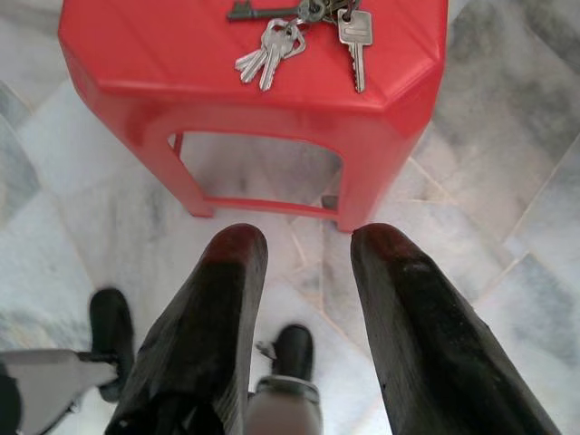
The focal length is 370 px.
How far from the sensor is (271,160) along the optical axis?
2.253ft

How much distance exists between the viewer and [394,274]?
0.242 feet

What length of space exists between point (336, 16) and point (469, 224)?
1.780 ft

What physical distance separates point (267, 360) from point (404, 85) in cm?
54.5

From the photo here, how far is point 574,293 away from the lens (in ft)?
2.11

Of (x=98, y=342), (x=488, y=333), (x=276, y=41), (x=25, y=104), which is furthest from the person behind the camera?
(x=25, y=104)

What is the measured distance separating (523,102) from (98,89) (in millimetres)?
738

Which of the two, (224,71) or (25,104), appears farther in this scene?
(25,104)

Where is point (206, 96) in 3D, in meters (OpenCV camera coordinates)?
(-0.053, -0.076, 0.236)

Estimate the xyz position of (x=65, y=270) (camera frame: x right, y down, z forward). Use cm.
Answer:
(-41.6, 10.7, 67.9)

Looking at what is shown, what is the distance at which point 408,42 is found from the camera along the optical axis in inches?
9.23

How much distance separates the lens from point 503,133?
26.82 inches

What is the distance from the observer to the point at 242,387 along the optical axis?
0.07 m

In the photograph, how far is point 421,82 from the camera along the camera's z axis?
9.28 inches

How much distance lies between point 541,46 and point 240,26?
729 mm

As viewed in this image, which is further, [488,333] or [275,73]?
[275,73]

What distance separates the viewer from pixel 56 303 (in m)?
0.67

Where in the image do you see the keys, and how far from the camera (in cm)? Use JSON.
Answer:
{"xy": [275, 42], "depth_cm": 22.9}
